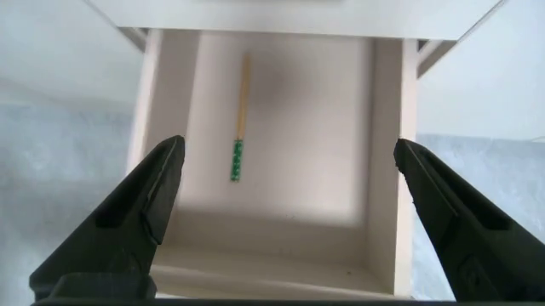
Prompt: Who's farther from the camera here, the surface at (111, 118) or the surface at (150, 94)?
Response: The surface at (111, 118)

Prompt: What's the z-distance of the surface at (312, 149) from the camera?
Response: About 0.470 m

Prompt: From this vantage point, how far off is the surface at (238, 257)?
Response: About 0.435 m

